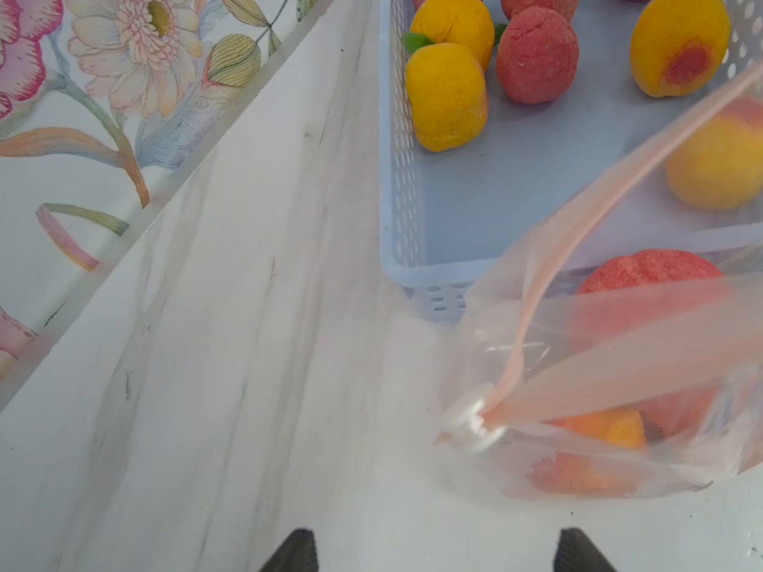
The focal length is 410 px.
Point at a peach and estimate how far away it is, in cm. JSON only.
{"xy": [727, 160], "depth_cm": 23.3}
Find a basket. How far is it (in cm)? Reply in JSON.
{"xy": [464, 201], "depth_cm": 30.1}
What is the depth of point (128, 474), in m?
0.271
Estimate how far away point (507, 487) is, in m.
0.235
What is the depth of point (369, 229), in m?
0.311
